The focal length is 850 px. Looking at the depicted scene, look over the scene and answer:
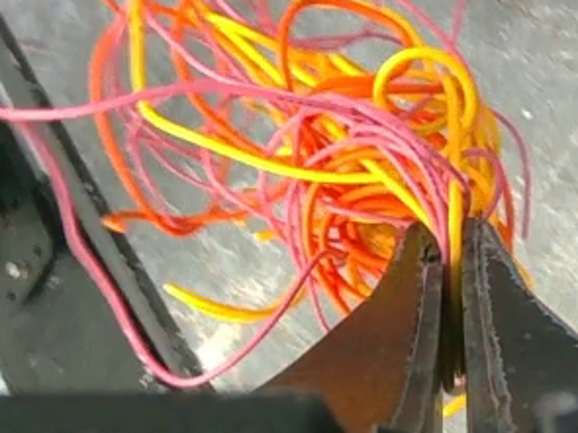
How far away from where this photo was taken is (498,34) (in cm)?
32.8

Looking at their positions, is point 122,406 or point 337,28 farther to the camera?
point 337,28

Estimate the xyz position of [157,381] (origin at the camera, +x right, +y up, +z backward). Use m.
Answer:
(-0.066, -0.086, -0.483)

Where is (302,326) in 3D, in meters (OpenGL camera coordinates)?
(0.009, -0.050, -0.406)

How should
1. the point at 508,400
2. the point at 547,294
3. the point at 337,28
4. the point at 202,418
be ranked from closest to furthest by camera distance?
the point at 202,418 < the point at 508,400 < the point at 547,294 < the point at 337,28

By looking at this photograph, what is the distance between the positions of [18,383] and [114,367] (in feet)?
0.314

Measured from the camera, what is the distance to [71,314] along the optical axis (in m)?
0.536

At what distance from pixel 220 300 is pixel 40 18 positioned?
0.247 metres

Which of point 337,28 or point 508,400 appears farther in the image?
point 337,28

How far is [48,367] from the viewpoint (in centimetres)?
55.0

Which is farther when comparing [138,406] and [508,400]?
[508,400]

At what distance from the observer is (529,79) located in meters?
0.318

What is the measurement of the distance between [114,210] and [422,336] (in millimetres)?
434

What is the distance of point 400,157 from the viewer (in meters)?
0.151

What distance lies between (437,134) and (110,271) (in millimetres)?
385

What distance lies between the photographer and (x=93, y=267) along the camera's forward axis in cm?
52.0

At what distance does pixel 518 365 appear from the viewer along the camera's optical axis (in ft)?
0.272

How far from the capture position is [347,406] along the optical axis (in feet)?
0.249

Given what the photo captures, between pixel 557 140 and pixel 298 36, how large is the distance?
0.149 meters

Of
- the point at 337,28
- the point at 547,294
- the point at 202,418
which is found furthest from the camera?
the point at 337,28

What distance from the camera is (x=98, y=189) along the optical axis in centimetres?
52.8

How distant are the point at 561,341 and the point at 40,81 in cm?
52.8

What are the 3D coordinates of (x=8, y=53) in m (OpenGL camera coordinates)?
(-0.181, 0.110, -0.603)
